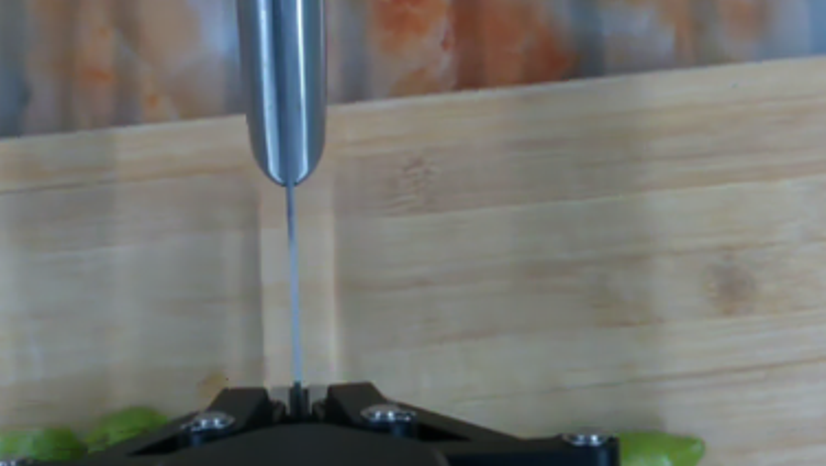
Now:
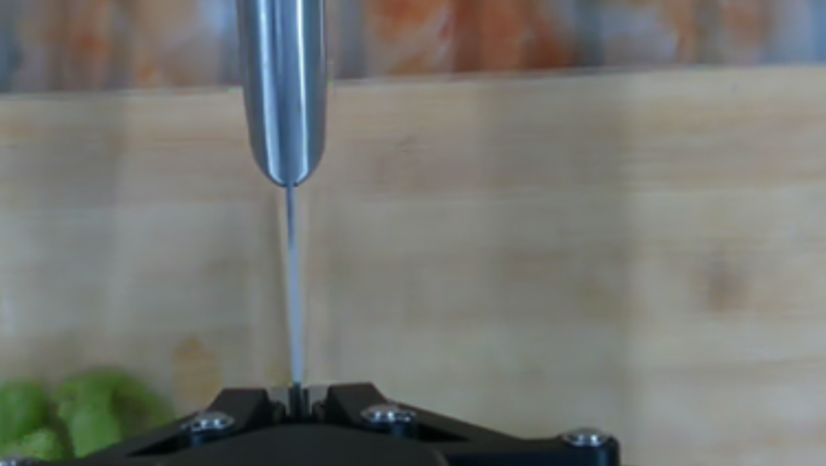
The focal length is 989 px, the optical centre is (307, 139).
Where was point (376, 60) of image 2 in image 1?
[379, 77]
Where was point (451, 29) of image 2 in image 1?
[452, 40]
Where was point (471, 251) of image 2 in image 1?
[484, 265]
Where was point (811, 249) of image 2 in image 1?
[816, 243]
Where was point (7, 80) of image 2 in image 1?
[18, 116]
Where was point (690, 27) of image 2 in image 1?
[688, 23]
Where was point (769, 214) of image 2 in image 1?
[774, 211]
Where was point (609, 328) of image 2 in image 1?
[622, 332]
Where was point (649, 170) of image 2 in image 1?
[654, 174]
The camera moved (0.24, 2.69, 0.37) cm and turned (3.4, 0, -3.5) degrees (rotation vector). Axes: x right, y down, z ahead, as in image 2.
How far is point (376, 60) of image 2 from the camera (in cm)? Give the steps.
Match in image 1: (379, 77)
Lens distortion: small
Without the rotation = (379, 77) rotated by (-3.4, 0, 3.5) degrees = (381, 140)
Shift in y = 140 − 60 = 80 px
Pixels from centre = 140 − 139 = 1 px
Depth = (focal length × move down − pixels from centre × move ahead) ÷ shift = (989 × 2.69 − 1 × 0.37) ÷ 80 = (2660.41 − 0.37) ÷ 80 = 2660.04 ÷ 80 = 33.3 cm
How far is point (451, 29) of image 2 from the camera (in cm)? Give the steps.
Match in image 1: (452, 40)
Lens distortion: small
Without the rotation = (452, 40) rotated by (-3.4, 0, 3.5) degrees = (455, 108)
Shift in y = 108 − 29 = 79 px
Pixels from centre = 108 − 139 = -31 px
Depth = (focal length × move down − pixels from centre × move ahead) ÷ shift = (989 × 2.69 − (-31) × 0.37) ÷ 79 = (2660.41 − (-11.47)) ÷ 79 = 2671.88 ÷ 79 = 33.8 cm
